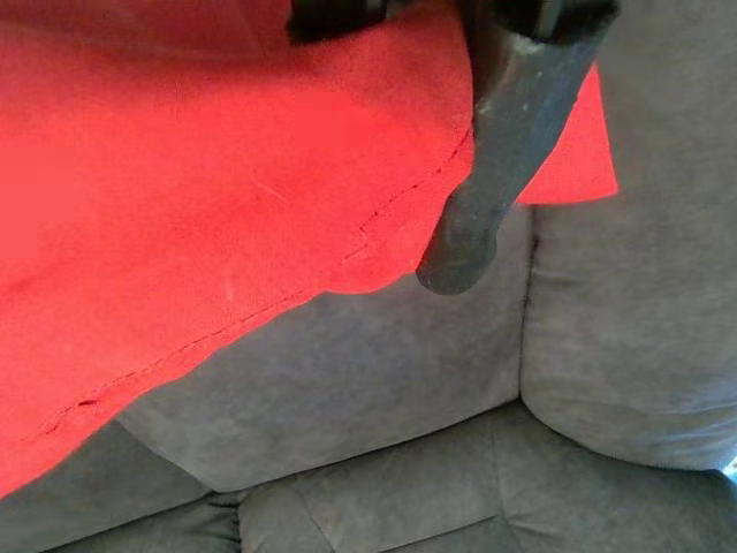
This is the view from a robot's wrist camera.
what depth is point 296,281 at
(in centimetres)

~6.3 cm

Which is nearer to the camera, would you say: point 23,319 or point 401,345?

point 23,319

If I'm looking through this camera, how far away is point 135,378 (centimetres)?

~7.1 cm

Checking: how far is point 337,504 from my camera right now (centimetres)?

~62.1 cm

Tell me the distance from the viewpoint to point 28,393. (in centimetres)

~6.1 cm

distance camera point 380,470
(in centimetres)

~62.6 cm

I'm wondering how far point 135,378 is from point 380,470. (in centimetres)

~60.9 cm

